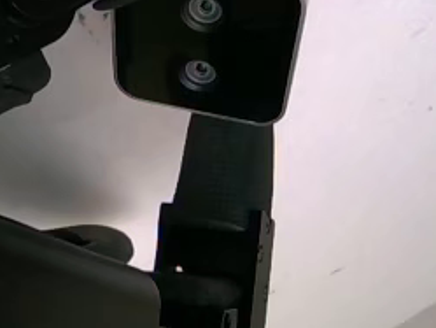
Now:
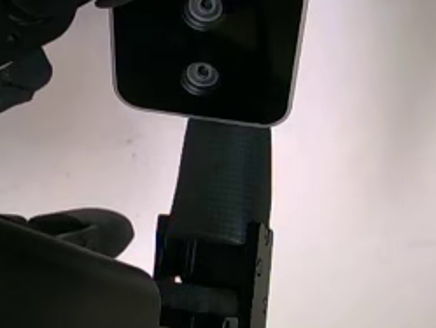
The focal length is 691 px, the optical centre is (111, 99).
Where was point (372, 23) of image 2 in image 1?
out of view
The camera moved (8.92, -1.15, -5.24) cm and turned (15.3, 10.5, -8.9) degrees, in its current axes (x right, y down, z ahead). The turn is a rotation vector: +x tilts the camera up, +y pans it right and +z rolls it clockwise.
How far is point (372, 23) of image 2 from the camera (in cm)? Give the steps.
Same point in image 1: out of view, so can't triangulate
Depth by eye: about 33.8 cm
